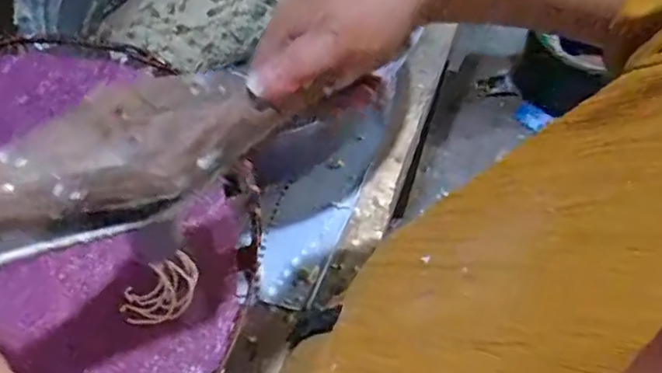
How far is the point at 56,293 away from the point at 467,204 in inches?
11.14

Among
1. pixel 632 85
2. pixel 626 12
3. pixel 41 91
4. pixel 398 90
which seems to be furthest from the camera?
pixel 398 90

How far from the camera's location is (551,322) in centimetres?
25.4

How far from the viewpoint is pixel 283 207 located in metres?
0.695

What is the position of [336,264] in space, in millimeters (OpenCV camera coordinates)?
(6, 86, 663)

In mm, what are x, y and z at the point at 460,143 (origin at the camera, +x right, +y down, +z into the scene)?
(334, -111, 1565)

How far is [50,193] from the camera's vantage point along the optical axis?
27.2 centimetres

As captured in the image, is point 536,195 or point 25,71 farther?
point 25,71

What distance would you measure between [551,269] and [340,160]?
1.463 ft

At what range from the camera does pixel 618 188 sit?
0.278 m

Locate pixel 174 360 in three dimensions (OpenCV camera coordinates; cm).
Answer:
(-10.5, 11.6, 40.6)

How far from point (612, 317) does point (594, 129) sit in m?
0.113

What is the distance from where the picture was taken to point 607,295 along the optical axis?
0.801ft

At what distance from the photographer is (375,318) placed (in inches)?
13.40

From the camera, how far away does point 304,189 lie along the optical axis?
701mm

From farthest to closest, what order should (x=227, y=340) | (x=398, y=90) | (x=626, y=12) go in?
1. (x=398, y=90)
2. (x=227, y=340)
3. (x=626, y=12)

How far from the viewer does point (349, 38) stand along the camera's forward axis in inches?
12.49

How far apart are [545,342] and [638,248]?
54 millimetres

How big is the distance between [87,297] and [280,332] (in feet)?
0.812

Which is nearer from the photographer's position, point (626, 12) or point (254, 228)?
point (626, 12)

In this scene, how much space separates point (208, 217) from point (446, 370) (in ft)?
0.774

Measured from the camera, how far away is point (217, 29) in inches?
28.92

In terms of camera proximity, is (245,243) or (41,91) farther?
(41,91)
